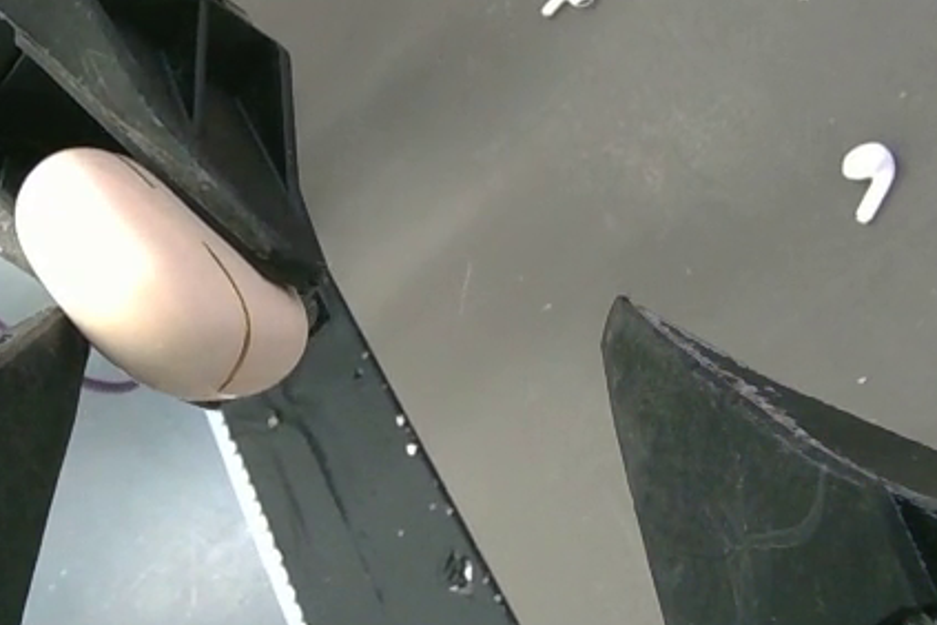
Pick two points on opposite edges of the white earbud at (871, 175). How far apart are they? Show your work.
Real size: about 2.6 cm
Opposite edges: (862, 144), (880, 206)
Apparent size = sqrt((880 - 862)^2 + (206 - 144)^2) = 65 px
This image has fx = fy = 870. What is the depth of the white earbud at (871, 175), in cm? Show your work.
Distance from the camera = focal length * real size / apparent size = 870 * 2.6 / 65 = 34.8 cm
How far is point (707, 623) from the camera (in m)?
0.11
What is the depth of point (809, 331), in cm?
35.8
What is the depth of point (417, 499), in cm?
45.6
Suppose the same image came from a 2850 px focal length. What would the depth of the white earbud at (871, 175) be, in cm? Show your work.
Distance from the camera = focal length * real size / apparent size = 2850 * 2.6 / 65 = 114.0 cm
